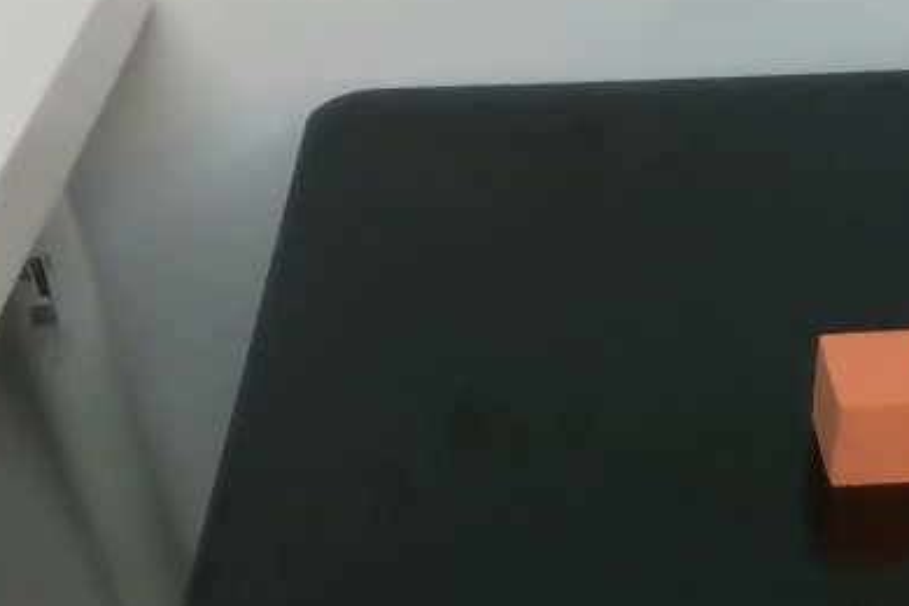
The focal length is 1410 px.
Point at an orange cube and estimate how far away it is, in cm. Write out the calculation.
Pixel: (879, 404)
Endpoints: (878, 331), (887, 482)
Apparent size = √((887 − 878)² + (482 − 331)²) = 151 px
Real size ≈ 5.0 cm
Distance from the camera = focal length × real size ÷ apparent size = 1410 × 5.0 ÷ 151 = 46.7 cm
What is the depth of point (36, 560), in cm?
81.8
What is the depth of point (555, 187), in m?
0.598
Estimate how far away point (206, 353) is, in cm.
76.1
